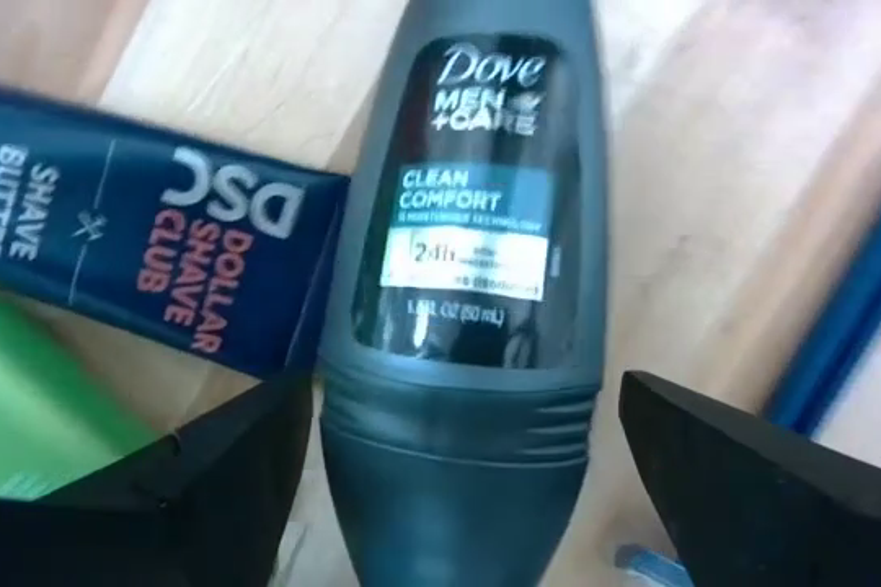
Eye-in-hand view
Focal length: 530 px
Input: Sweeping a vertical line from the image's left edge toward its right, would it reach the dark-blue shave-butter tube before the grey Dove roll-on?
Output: yes
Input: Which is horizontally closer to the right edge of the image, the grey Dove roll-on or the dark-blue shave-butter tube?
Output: the grey Dove roll-on
